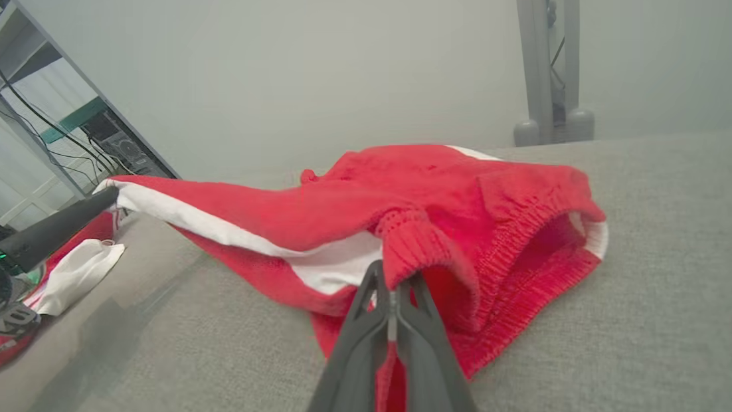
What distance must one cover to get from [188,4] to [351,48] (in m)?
0.326

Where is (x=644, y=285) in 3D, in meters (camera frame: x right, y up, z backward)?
(0.153, -0.044, -0.168)

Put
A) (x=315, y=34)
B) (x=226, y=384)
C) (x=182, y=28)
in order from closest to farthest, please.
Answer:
(x=226, y=384) → (x=315, y=34) → (x=182, y=28)

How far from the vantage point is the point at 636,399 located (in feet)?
0.426

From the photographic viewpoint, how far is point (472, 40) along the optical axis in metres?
0.466

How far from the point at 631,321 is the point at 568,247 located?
4.7 centimetres

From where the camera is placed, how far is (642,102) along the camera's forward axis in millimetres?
428

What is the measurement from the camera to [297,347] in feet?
0.689

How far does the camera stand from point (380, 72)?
0.560 metres

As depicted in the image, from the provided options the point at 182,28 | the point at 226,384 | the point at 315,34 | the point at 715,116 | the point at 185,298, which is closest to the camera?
the point at 226,384

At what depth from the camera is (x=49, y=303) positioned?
35.0 cm

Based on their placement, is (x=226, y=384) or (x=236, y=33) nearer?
(x=226, y=384)

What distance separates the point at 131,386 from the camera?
9.27 inches

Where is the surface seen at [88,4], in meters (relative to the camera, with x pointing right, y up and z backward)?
(-0.569, 0.415, -0.694)

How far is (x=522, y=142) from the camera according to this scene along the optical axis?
1.768 feet

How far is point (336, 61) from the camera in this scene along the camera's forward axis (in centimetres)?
58.0

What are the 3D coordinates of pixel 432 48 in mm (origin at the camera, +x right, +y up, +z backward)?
(100, 237, -498)

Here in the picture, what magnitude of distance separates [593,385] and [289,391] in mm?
157

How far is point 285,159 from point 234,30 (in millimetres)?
287

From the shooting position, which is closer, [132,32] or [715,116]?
[715,116]

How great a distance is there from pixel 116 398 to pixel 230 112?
655mm

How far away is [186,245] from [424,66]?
1.367ft

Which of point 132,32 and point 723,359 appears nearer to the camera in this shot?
point 723,359
